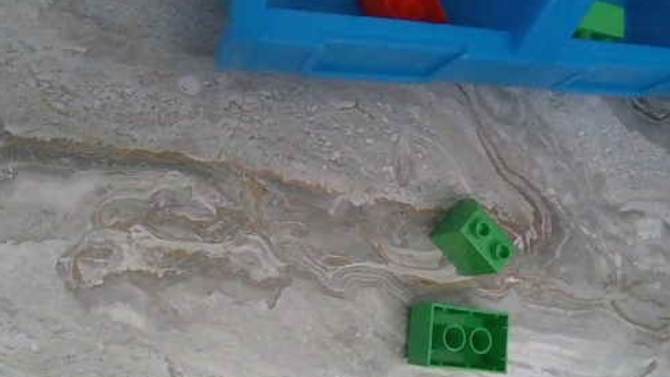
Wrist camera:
Considering the gripper fingers open to 3.2 in, is the green lego at (x=467, y=234) too wide to fit between them?
no

Assuming the camera doesn't move, which way should the green lego at (x=467, y=234) be pushed sideways so it sits in the horizontal centre of the image?
left

